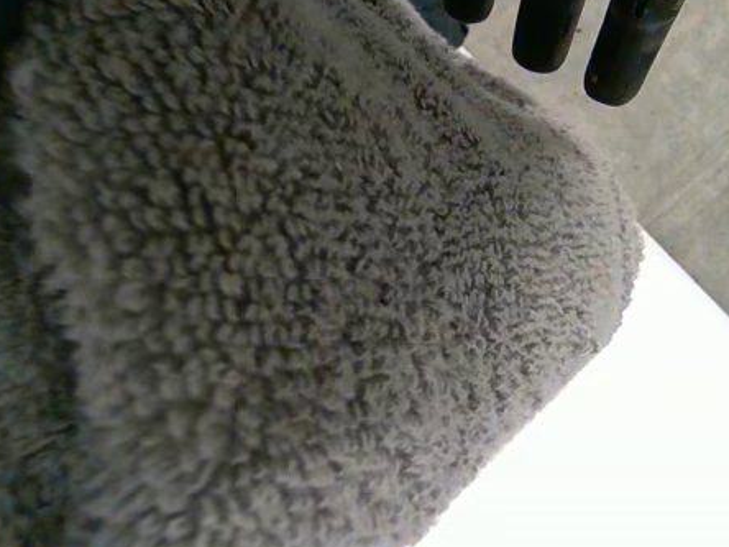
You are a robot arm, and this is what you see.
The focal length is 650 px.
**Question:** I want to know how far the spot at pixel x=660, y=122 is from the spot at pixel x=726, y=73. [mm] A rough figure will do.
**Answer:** About 73 mm

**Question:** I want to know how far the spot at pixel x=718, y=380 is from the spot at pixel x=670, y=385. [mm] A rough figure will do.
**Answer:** About 91 mm

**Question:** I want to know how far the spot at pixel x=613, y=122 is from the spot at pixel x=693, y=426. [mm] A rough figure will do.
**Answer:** About 494 mm

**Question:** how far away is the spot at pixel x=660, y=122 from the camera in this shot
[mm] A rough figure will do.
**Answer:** About 671 mm

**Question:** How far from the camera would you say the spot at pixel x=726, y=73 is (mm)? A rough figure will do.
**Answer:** About 635 mm

